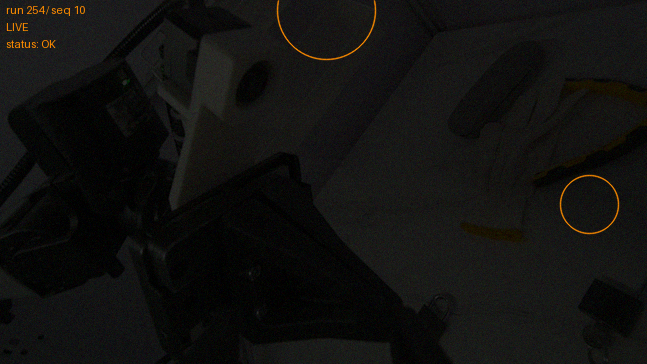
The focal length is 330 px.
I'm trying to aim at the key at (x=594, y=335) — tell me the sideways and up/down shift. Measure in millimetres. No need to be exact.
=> 228 mm to the right, then 163 mm down
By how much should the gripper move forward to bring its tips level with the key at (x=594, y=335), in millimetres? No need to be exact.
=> 104 mm
